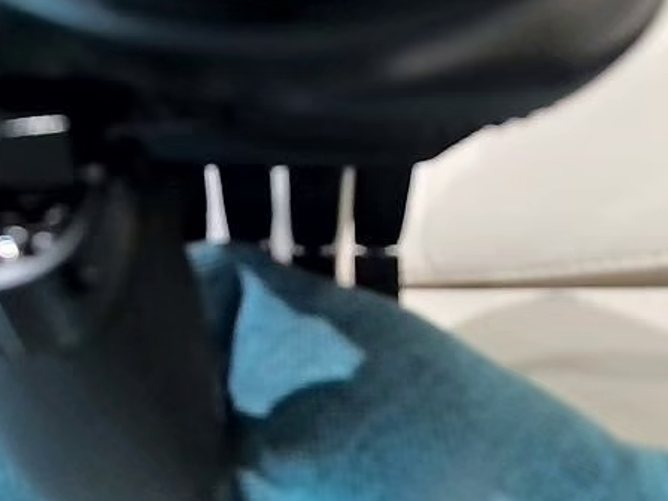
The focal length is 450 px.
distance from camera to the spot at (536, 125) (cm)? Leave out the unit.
26.9
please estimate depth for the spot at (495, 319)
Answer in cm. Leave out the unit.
23.6
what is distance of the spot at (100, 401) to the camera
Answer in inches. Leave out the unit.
2.5
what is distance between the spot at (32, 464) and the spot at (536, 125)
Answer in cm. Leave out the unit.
28.0
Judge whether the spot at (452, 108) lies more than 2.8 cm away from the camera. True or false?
true
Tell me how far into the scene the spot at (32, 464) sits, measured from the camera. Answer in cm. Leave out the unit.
6.8
